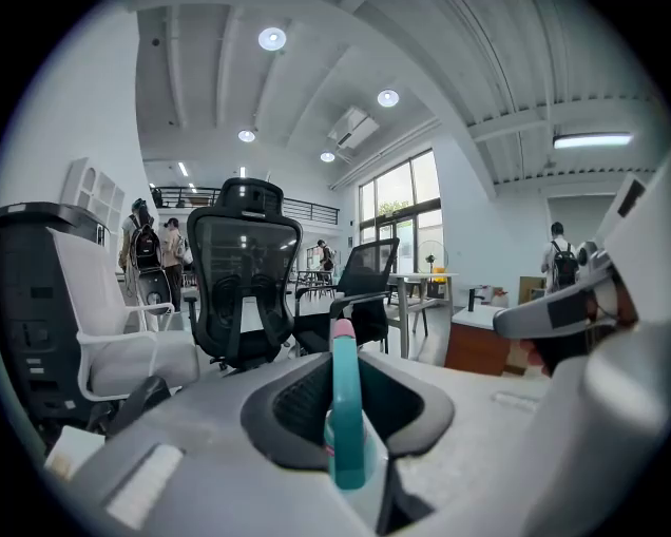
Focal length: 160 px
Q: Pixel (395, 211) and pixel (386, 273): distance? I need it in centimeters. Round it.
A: 433 cm.
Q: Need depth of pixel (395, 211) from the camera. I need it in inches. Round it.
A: 177 in.
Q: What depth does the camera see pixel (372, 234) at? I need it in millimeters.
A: 5250 mm.
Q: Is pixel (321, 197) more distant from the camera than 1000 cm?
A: No.
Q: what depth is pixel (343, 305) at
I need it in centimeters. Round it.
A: 65 cm.
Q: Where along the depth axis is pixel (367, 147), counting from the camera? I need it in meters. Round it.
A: 4.56 m.
